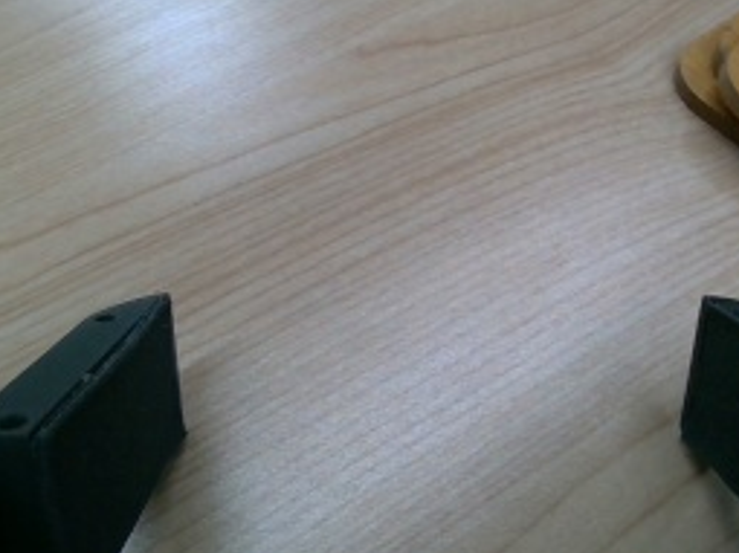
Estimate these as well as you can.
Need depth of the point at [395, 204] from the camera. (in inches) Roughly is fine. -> around 5in
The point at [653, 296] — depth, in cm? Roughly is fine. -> around 11cm
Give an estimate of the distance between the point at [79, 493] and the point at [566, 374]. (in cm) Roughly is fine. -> around 7cm
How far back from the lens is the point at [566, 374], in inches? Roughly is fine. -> around 4in
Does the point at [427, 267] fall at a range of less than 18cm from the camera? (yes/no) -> yes
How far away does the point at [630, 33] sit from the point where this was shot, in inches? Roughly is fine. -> around 6in
